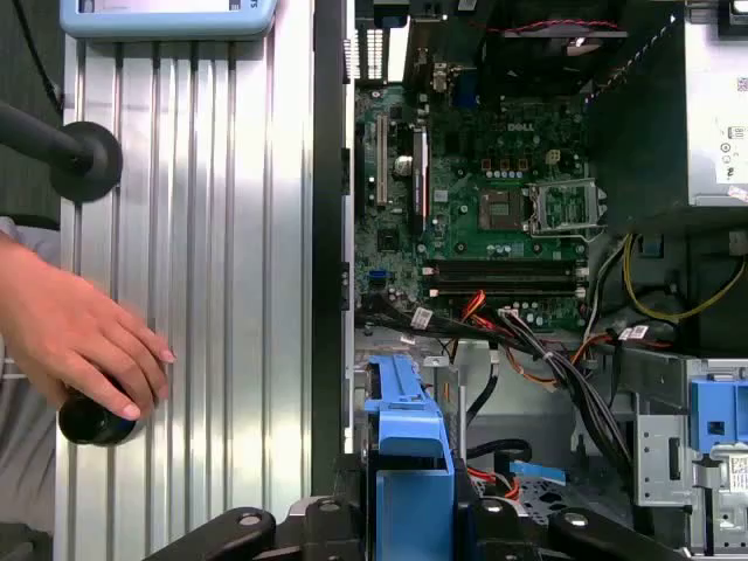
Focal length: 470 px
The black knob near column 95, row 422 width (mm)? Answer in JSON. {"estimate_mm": 34}
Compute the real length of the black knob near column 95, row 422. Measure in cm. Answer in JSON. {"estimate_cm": 6.3}
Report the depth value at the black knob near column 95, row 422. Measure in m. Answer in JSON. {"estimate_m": 0.418}
